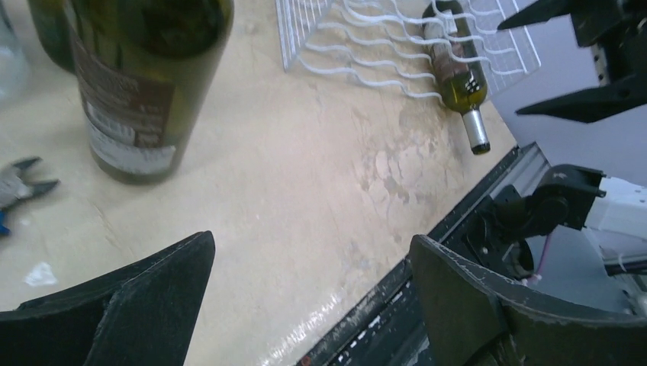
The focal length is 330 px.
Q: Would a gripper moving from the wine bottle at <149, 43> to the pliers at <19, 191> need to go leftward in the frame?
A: yes
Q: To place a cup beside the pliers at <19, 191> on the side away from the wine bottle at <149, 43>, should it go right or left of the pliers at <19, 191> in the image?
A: left
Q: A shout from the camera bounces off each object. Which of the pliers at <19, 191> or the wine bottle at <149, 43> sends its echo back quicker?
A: the wine bottle
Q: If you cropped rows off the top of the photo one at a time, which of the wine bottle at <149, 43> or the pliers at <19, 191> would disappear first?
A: the wine bottle
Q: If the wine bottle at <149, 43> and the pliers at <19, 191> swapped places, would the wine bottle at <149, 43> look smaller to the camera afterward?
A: yes
